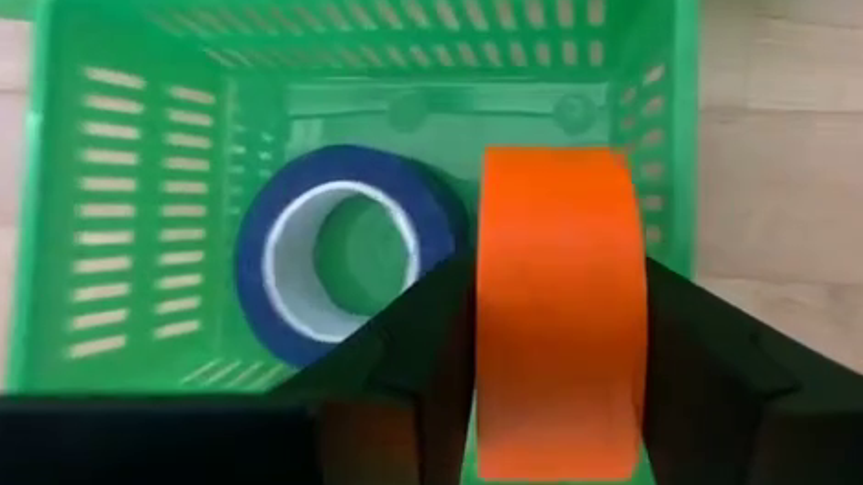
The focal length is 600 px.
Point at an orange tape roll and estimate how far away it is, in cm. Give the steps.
Pixel: (559, 304)
Edges: (476, 315), (647, 315)
Span in the image = 647 − 476 = 171 px
True span ≈ 2.4 cm
Depth = focal length × true span ÷ span in the image = 600 × 2.4 ÷ 171 = 8.4 cm
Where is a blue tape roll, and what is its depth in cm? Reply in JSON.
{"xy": [344, 259], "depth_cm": 18.1}
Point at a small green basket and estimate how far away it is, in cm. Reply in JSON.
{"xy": [131, 214], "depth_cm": 15.9}
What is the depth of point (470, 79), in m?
0.177
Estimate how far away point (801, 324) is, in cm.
16.2
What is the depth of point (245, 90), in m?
0.188
